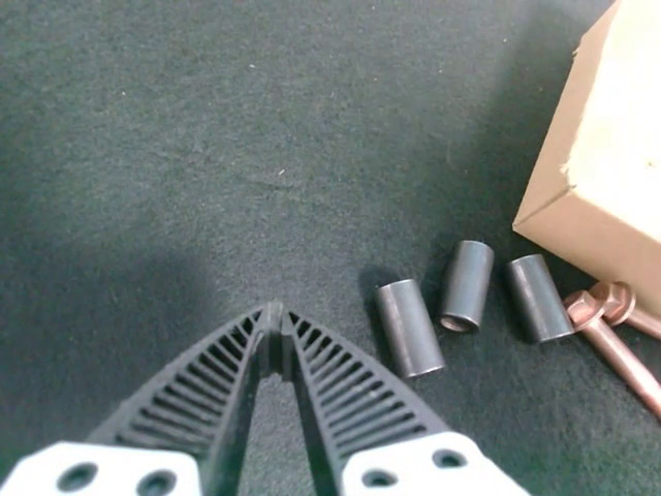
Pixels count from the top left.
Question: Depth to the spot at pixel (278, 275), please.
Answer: 18 cm

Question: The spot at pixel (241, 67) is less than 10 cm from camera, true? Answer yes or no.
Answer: No

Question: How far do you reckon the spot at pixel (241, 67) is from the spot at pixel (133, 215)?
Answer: 8 cm

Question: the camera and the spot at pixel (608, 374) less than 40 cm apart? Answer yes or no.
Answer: Yes

